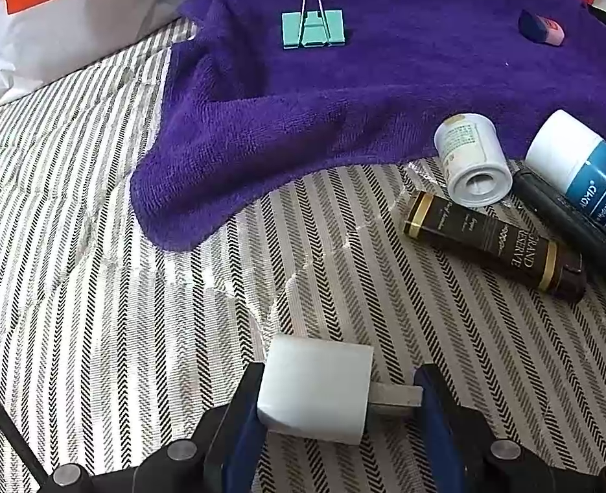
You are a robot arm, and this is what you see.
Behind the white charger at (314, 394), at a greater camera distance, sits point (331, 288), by 1.9 in.
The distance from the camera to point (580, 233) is 5.4 in.
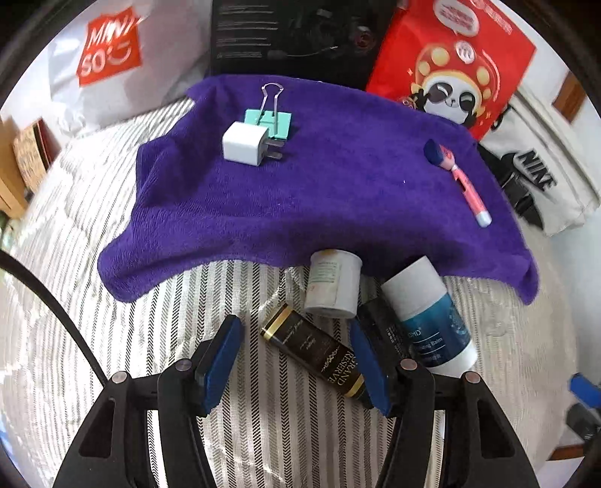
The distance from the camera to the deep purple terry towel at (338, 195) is 6.6 in.
